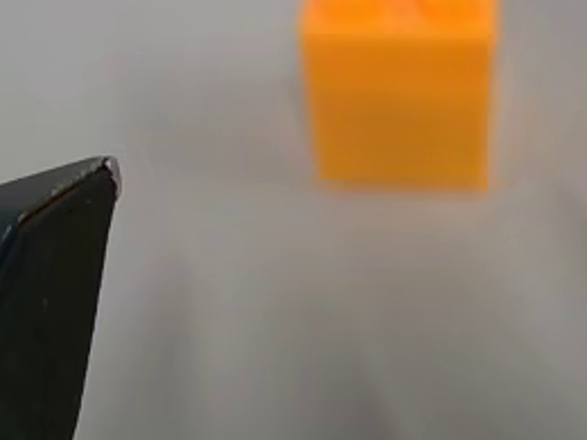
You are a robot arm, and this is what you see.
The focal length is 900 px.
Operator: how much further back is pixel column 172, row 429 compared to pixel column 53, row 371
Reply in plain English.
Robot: Close to 0.051m.
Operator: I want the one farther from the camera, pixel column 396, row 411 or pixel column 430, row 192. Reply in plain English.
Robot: Pixel column 430, row 192 lies farther out.
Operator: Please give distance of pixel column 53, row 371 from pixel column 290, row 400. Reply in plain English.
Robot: roughly 0.059m
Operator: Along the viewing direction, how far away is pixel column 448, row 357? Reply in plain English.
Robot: I'd say 0.138m.
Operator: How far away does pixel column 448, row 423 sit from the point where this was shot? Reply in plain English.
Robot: Depth: 0.131m.
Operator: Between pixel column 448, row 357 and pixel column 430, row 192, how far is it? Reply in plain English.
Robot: Around 0.033m, point to point.
